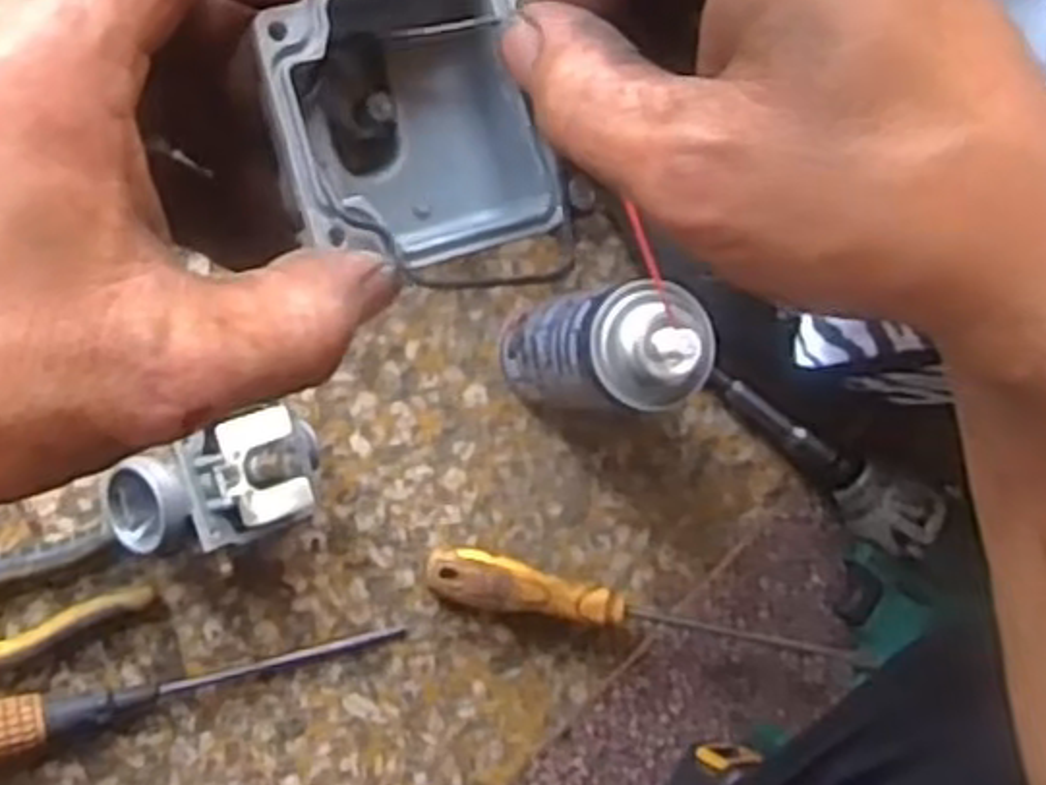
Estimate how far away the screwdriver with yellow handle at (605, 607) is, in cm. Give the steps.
Edges: (426, 557), (864, 666)
True size ≈ 24.7 cm
Size in pixels = √((864 - 426)² + (666 - 557)²) = 451 px
Focal length ≈ 1260 px
Distance from the camera = focal length · true size / size in pixels = 1260 · 24.7 / 451 = 69.0 cm
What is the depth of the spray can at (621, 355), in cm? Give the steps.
Edges: (505, 379), (713, 328)
True size ≈ 10.6 cm
Size in pixels = √((713 - 505)² + (379 - 328)²) = 214 px
Distance from the camera = focal length · true size / size in pixels = 1260 · 10.6 / 214 = 62.4 cm
